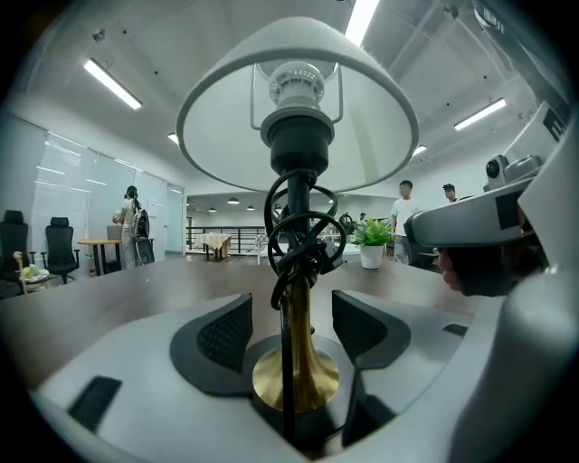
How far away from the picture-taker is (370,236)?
1.708ft

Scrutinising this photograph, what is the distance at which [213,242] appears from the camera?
10.316 feet

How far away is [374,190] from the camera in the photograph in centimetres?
449.2

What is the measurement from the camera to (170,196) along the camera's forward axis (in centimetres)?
324.6

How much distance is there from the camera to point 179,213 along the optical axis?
370.8cm

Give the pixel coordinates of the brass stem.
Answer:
(298, 339)

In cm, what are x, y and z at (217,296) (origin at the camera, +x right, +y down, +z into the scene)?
(-20.5, 18.8, 33.5)

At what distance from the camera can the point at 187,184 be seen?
12.882ft

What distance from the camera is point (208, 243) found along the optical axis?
10.275ft

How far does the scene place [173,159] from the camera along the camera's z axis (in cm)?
306.4

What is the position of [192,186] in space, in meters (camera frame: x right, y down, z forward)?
(-3.352, -1.464, 3.960)
